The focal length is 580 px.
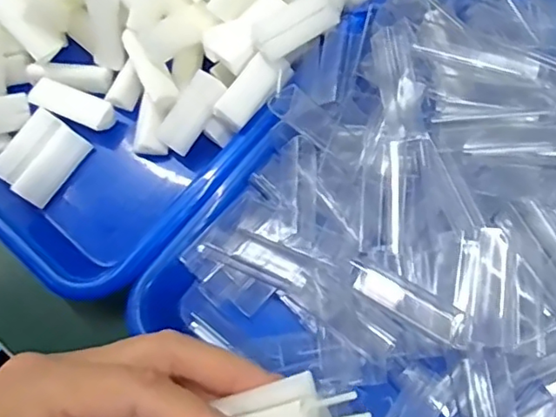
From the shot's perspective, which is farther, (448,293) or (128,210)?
(128,210)

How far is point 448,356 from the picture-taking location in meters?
0.28

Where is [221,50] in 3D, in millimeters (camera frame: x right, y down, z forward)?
(-30, -87, 319)

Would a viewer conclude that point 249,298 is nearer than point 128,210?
Yes

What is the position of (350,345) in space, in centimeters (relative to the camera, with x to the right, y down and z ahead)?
(3.8, 6.9, 29.3)

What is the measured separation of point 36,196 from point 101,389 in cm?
16.7

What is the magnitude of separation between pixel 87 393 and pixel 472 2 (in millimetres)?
277

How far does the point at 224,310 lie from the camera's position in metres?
0.32

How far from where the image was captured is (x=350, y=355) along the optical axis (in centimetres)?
29.1

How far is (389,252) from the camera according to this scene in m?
0.29

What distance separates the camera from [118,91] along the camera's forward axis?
34.7cm

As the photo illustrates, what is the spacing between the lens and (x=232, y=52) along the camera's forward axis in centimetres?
31.5

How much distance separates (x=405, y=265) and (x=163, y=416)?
0.14 m

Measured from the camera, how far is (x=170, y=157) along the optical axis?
1.141 feet

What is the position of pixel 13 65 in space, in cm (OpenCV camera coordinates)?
(-15.6, -8.6, 35.9)

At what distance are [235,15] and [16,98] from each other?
0.445 ft

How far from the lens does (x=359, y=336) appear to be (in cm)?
29.3

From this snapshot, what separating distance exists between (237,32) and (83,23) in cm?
9.9

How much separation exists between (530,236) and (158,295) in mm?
192

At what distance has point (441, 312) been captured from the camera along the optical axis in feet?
0.94
